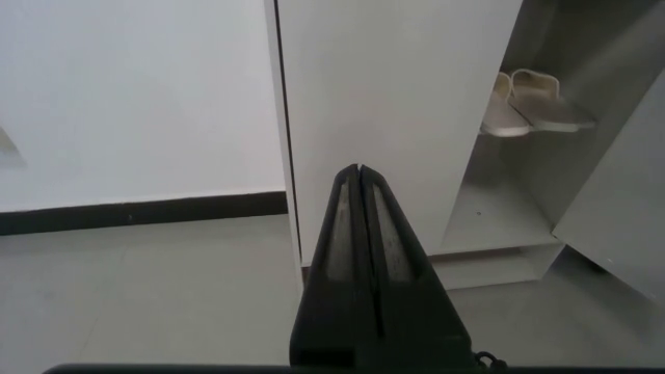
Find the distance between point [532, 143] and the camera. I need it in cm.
65.1
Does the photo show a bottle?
no
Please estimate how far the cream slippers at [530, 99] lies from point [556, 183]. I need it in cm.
17.3
